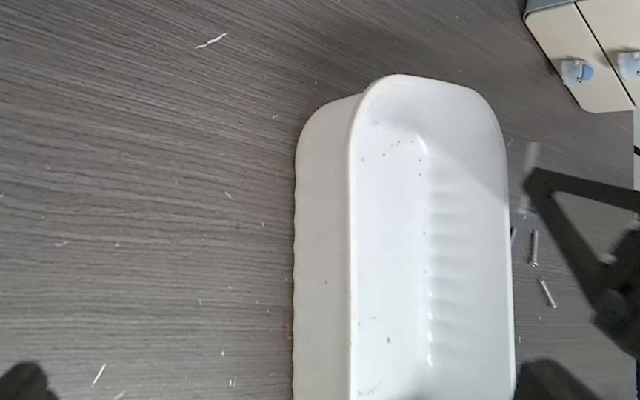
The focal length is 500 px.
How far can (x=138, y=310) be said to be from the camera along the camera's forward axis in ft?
0.84

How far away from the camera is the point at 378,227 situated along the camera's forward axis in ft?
1.24

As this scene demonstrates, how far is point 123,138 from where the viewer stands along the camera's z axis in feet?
0.81

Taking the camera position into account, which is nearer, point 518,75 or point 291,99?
point 291,99

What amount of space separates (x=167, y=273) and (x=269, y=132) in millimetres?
101

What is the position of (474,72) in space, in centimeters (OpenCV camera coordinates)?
(14.2, -11.3, 47.0)

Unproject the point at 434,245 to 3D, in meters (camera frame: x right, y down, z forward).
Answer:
(0.083, 0.028, 0.390)

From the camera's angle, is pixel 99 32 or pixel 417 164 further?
pixel 417 164

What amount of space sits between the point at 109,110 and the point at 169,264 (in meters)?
0.08

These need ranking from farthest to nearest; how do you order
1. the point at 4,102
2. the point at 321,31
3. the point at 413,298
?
the point at 413,298, the point at 321,31, the point at 4,102

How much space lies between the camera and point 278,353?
0.32 metres

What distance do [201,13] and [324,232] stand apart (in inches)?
5.41

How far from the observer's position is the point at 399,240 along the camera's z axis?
1.290ft

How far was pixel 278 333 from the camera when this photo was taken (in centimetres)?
32.0

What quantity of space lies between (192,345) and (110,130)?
0.12 m

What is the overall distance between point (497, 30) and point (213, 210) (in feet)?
1.18

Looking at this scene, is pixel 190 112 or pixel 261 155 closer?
pixel 190 112

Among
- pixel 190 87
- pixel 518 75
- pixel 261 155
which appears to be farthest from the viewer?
pixel 518 75

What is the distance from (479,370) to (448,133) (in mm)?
150

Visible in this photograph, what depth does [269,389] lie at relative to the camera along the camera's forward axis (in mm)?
317

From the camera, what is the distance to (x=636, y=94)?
569 millimetres

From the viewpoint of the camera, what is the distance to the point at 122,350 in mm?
253

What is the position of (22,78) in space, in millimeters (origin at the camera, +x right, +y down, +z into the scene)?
(-138, -52, 211)
